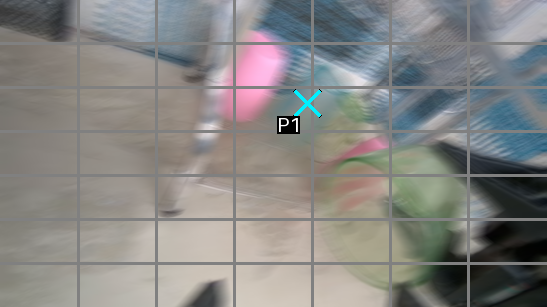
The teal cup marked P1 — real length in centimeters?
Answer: Approx. 12.9 cm
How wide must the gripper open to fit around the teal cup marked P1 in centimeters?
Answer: Approx. 7.0 cm
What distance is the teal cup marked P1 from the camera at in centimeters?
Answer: Approx. 38.0 cm
